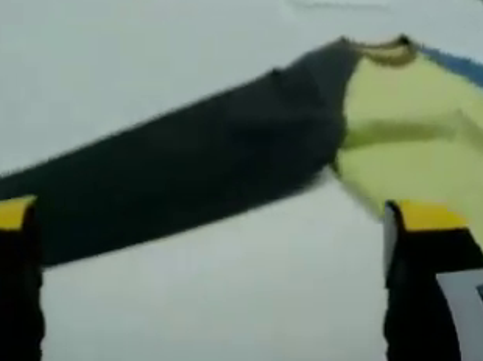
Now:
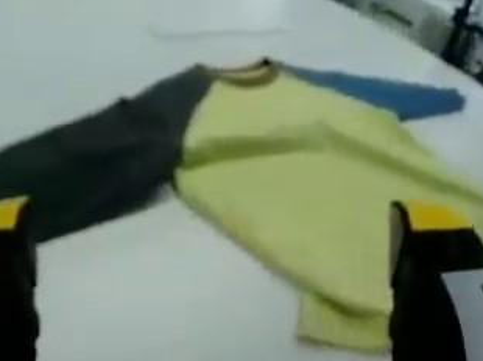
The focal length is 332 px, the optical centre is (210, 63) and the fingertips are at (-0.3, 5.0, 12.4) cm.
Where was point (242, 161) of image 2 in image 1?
[394, 145]
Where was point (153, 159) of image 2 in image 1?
[316, 137]
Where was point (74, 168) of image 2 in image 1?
[233, 144]
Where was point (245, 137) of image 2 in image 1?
[398, 121]
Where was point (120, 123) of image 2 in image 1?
[275, 97]
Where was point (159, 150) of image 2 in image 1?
[319, 127]
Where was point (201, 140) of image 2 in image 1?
[361, 121]
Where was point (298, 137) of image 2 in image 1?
[441, 125]
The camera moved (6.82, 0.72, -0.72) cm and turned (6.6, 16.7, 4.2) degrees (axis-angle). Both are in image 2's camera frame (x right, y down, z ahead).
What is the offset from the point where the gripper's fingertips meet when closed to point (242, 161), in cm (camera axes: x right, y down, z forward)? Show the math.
Same point in image 1: (394, 145)
Lens distortion: too large to triangulate
Depth ≈ 31.1 cm
Right of the camera ≈ 3.1 cm
Down from the camera ≈ 9.5 cm
From the fingertips = (right, down, depth) − fingertips = (3.1, 9.5, 31.1) − (-0.3, 5.0, 12.4) = (3.4, 4.5, 18.7) cm
Between the fingers? no
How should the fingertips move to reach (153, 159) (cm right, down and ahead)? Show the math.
Same point in image 1: (316, 137)
Lens distortion: too large to triangulate
Depth ≈ 29.4 cm
Right of the camera ≈ -5.3 cm
Down from the camera ≈ 8.9 cm
From the fingertips = (right, down, depth) − fingertips = (-5.3, 8.9, 29.4) − (-0.3, 5.0, 12.4) = (-5.0, 3.9, 17.0) cm
Between the fingers? no
